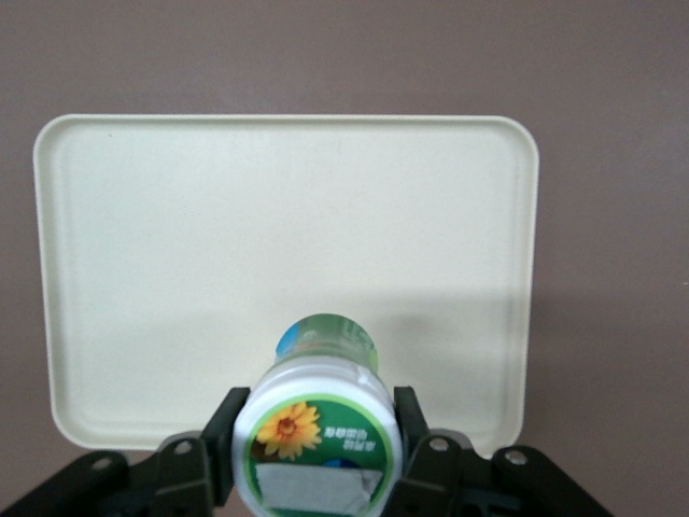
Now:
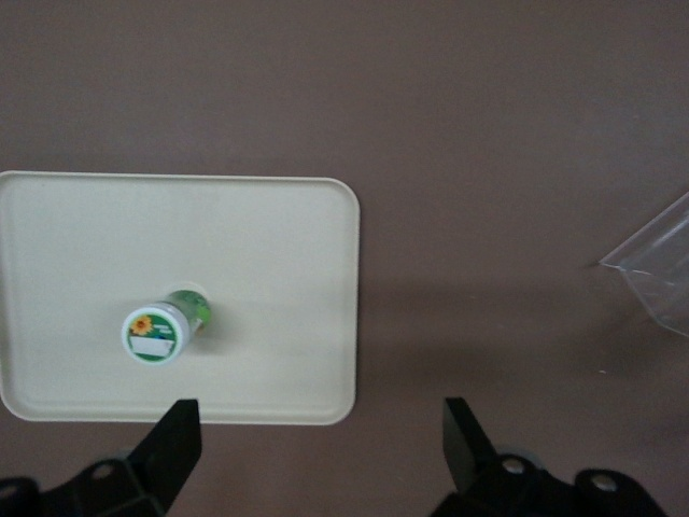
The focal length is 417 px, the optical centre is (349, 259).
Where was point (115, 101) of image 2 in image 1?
[206, 20]
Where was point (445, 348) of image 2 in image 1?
[647, 354]
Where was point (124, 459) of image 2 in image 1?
on the gripper
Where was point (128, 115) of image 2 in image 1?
[223, 38]
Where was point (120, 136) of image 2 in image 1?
[211, 66]
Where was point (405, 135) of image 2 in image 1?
[601, 56]
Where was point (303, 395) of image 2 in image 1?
[448, 419]
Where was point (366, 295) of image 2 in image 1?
[539, 281]
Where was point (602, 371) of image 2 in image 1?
out of view
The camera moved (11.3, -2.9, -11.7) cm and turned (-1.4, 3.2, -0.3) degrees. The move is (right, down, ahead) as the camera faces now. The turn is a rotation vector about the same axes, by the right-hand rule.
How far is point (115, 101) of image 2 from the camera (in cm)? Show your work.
In image 1: (206, 20)
Lens distortion: small
With the camera's turn undone = (206, 20) rotated by (1.4, -3.2, 0.3) degrees = (178, 0)
Shift in y = 0 - 101 = -101 px
Pixels from centre = 0 - 259 = -259 px
Depth = (focal length · move down - pixels from centre · move ahead) / shift = (417 · (-2.9) - (-259) · (-11.7)) / (-101) = (-1209.3 - 3030.3) / (-101) = -4239.6 / (-101) = 42.0 cm
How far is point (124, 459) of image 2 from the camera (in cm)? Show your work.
In image 1: it moves with the camera, so can't triangulate
Estimated depth ≈ 10.4 cm
